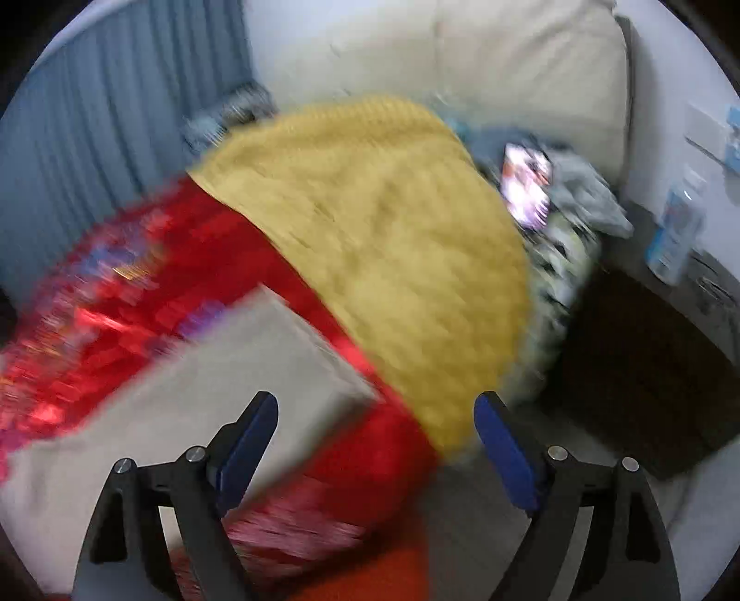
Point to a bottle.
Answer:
(675, 231)

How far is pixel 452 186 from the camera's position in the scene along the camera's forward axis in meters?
0.272

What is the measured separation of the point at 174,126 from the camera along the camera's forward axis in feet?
4.319

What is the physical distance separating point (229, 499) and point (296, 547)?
0.141 m

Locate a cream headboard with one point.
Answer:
[485,60]

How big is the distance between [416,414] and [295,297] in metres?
0.166

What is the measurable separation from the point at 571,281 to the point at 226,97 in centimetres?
251.6

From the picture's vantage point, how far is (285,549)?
143 millimetres

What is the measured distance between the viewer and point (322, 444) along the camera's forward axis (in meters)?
0.173

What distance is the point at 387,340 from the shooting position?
216 mm

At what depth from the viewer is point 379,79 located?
1.887ft

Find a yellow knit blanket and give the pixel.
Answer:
(379, 240)

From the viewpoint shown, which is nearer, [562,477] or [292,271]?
[562,477]

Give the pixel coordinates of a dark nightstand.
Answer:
(647, 369)

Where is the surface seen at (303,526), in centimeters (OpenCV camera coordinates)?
(-4.7, 14.3, 15.1)

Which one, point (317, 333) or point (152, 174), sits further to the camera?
point (152, 174)

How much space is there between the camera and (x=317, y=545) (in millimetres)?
151

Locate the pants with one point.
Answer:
[222,383]

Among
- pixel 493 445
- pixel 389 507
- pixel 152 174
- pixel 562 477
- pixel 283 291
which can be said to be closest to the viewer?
pixel 562 477

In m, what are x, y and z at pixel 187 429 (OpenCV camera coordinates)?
(-0.153, 0.093, 0.185)

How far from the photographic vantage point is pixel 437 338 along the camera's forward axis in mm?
205

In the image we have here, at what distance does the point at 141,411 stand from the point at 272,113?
211.1 centimetres

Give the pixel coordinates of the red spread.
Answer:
[138,295]
